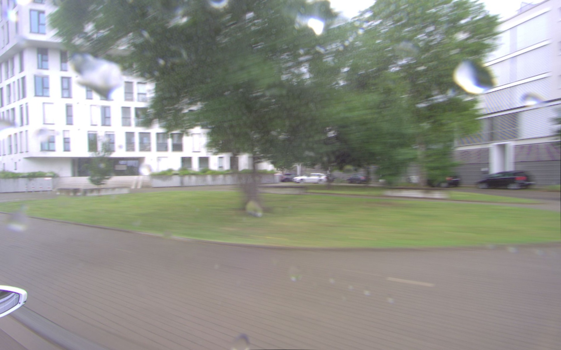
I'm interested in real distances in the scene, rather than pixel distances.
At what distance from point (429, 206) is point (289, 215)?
5.22 metres

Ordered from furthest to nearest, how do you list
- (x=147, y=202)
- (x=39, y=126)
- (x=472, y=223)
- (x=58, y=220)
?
(x=39, y=126), (x=147, y=202), (x=58, y=220), (x=472, y=223)

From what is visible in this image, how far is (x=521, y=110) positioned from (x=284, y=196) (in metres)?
25.2

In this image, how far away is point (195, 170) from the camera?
1355 inches

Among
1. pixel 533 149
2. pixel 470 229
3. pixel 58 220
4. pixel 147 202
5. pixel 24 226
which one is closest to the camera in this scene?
pixel 470 229

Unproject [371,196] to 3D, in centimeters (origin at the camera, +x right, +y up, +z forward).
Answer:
(502, -85, 1593)

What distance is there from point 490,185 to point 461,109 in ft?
25.6

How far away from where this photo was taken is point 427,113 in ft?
68.9

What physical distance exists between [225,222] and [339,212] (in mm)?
3967

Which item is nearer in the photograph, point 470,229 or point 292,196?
point 470,229

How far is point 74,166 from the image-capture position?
35.2m

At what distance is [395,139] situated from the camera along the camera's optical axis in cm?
1051

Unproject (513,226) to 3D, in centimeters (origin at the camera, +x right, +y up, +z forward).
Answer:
(547, -104, 675)

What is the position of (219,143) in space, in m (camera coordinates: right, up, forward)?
(-1.79, 1.04, 8.35)

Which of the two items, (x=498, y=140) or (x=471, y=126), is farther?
(x=498, y=140)

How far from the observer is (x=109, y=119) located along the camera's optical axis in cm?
3419

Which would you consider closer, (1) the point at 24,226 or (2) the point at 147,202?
(1) the point at 24,226

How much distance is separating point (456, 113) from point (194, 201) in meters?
18.4

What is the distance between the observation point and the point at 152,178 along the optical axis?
108 ft

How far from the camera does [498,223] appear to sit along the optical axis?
23.8ft

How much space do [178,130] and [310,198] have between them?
6952 millimetres

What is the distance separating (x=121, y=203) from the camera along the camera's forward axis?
45.8 feet

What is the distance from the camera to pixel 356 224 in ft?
24.3
